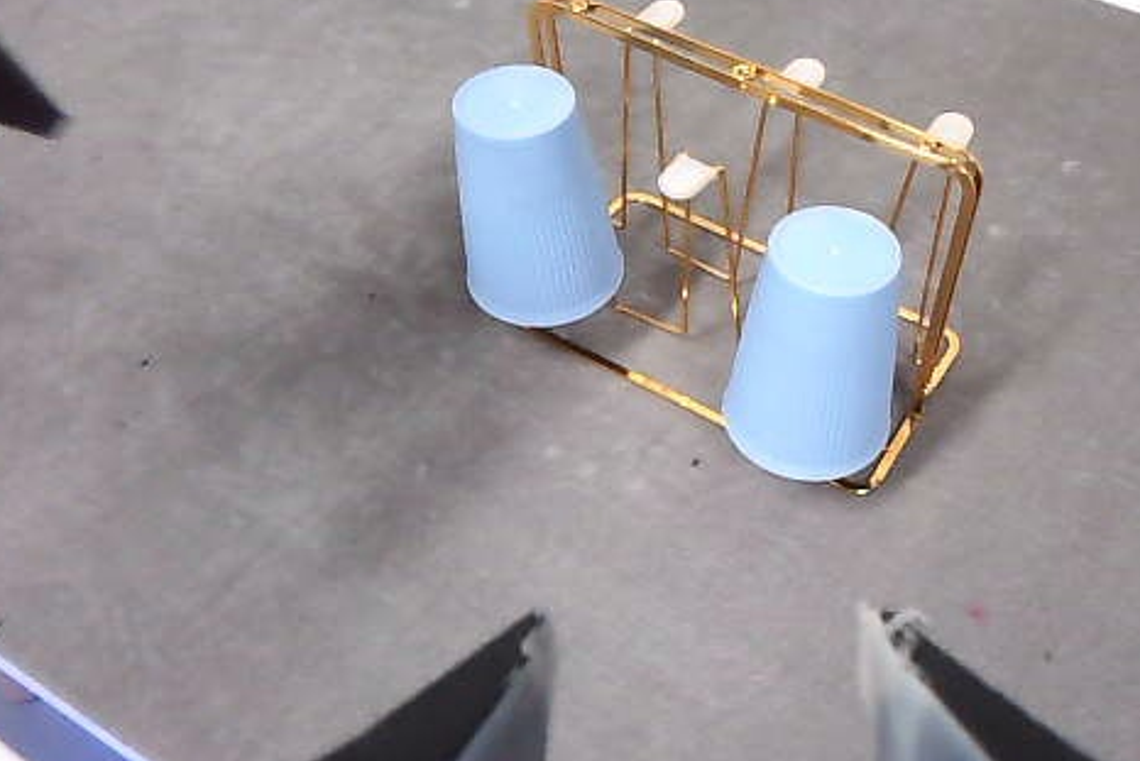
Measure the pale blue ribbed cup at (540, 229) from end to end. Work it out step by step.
Actual size ≈ 12.4 cm
Opposite edges: (524, 66), (551, 327)
Size in the image = √((551 − 524)² + (327 − 66)²) = 262 px
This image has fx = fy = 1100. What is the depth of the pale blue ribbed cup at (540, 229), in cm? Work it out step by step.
Depth = focal length × actual size / size in the image = 1100 × 12.4 / 262 = 52.1 cm
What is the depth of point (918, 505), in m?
0.56
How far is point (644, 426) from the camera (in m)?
0.58
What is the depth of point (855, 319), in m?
0.45
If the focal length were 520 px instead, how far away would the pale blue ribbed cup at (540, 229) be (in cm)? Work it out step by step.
Depth = focal length × actual size / size in the image = 520 × 12.4 / 262 = 24.6 cm
